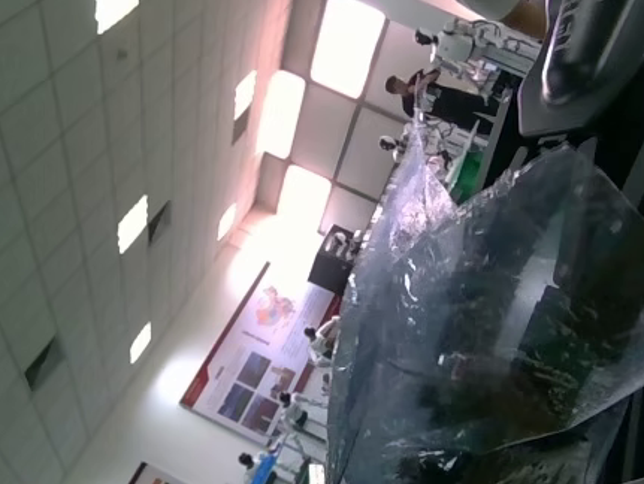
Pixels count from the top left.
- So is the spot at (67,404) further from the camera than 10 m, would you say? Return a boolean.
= False
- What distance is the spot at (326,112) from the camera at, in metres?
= 8.90
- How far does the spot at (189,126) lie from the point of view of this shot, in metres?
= 6.68
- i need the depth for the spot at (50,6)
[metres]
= 3.87
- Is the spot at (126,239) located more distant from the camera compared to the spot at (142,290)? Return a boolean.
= False
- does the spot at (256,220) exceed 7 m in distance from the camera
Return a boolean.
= True
